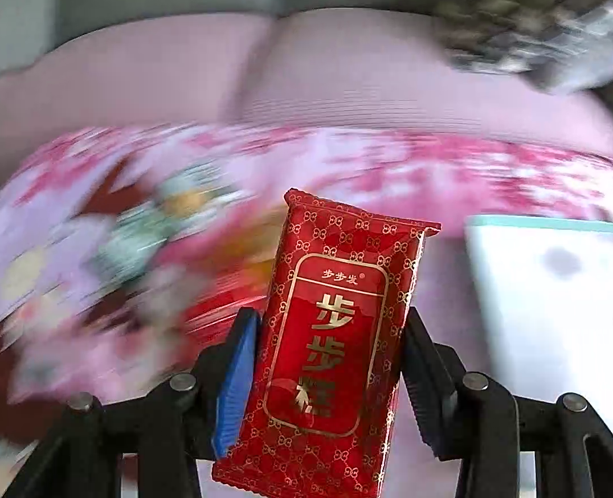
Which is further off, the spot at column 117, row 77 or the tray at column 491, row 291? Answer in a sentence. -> As for the spot at column 117, row 77 and the tray at column 491, row 291, the farther away is the spot at column 117, row 77.
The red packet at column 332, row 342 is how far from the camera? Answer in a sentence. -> The red packet at column 332, row 342 sits 10.4 cm from the camera.
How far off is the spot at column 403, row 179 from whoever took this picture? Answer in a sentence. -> The camera sees the spot at column 403, row 179 at a depth of 34.9 cm.
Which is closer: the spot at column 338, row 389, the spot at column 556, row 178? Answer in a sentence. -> For the spot at column 338, row 389 versus the spot at column 556, row 178, closer to the camera is the spot at column 338, row 389.
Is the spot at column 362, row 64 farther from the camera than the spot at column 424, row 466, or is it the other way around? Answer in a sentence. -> Looking at the spot at column 362, row 64 and the spot at column 424, row 466, the one further back is the spot at column 362, row 64.
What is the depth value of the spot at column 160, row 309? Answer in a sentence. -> The camera's distance to the spot at column 160, row 309 comes out to 26.4 cm.
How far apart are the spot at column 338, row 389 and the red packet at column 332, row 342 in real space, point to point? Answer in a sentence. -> The Euclidean distance from the spot at column 338, row 389 to the red packet at column 332, row 342 measures 1.5 cm.
